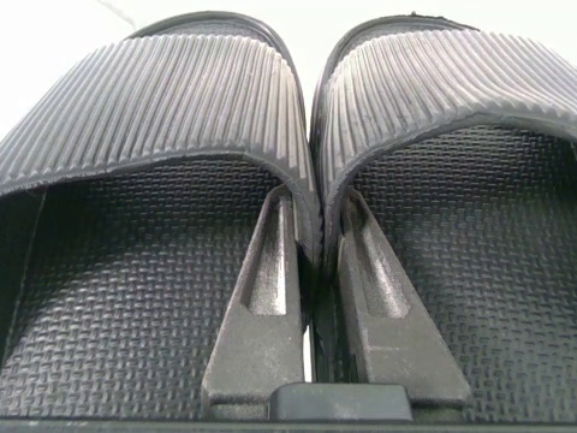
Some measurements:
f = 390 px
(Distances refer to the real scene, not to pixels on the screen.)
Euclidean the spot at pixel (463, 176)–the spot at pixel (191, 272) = 9.1 cm.
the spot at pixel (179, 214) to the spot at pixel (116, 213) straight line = 2.1 cm.
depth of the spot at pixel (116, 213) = 12.5 cm.
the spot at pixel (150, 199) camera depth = 12.7 cm.
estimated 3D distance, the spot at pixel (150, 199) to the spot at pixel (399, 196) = 8.0 cm.
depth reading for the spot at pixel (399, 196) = 12.5 cm.
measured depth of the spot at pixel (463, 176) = 12.8 cm.
